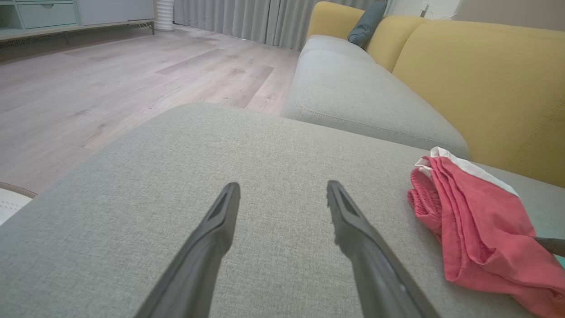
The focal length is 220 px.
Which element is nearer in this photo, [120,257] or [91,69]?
[120,257]

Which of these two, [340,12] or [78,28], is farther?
[340,12]

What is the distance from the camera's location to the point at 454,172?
249mm

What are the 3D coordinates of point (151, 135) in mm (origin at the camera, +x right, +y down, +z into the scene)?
(-196, -35, 328)

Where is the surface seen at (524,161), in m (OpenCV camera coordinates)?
(0.646, 0.007, 0.558)

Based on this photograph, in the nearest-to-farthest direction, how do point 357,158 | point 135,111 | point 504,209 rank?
1. point 504,209
2. point 357,158
3. point 135,111

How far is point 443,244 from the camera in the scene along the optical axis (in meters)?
0.202

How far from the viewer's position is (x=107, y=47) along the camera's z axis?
1.904 metres

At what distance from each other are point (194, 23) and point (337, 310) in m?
4.362

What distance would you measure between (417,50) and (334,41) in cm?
105.3

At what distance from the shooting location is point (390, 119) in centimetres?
63.8

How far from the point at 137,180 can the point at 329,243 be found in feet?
0.723

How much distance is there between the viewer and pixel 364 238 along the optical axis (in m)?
0.072

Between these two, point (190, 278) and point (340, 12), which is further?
point (340, 12)

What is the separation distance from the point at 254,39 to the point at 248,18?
1.006 ft

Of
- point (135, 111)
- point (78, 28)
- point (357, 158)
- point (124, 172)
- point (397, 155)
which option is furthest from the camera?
point (78, 28)

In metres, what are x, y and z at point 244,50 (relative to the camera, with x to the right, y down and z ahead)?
(-0.489, -1.379, 2.857)

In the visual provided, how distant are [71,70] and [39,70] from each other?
0.541 feet

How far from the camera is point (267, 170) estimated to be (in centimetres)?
28.7

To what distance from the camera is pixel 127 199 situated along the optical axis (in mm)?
222

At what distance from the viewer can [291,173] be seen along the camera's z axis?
0.290 m

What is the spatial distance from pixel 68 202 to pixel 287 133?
0.986ft

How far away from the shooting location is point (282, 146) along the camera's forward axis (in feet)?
1.128
